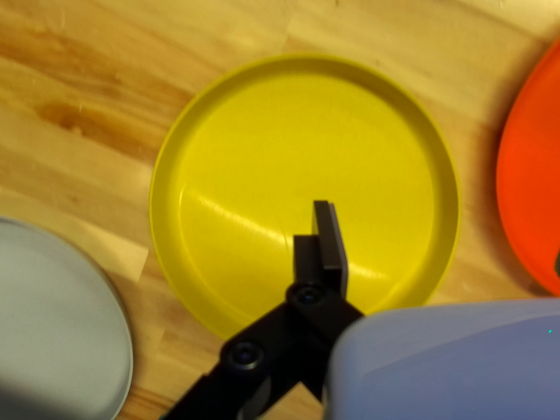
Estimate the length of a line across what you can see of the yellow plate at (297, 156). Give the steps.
Physical size ~ 24.2 cm
Opposite edges: (149, 214), (452, 162)
Size in the image = sqrt((452 - 149)**2 + (214 - 162)**2) = 307 px
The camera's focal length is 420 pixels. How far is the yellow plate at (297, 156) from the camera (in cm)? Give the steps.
Depth = focal length * physical size / size in the image = 420 * 24.2 / 307 = 33.1 cm
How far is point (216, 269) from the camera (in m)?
0.370
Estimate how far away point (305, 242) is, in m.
0.132
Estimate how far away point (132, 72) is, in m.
0.335
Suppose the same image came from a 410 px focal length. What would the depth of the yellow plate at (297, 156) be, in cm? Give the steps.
Depth = focal length * physical size / size in the image = 410 * 24.2 / 307 = 32.3 cm
